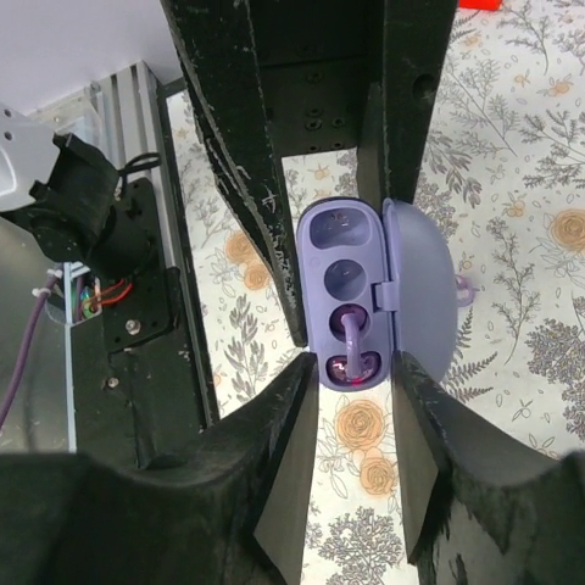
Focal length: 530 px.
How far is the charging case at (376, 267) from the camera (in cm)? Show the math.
True size ≈ 5.4 cm
Edge pixels: (369, 206), (389, 372)
Size in the image = √((389 − 369)² + (372 − 206)²) = 167 px
Depth = focal length × true size / size in the image = 530 × 5.4 / 167 = 17.1 cm
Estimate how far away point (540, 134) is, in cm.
48.3
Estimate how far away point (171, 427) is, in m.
0.453
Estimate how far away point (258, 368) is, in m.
0.457
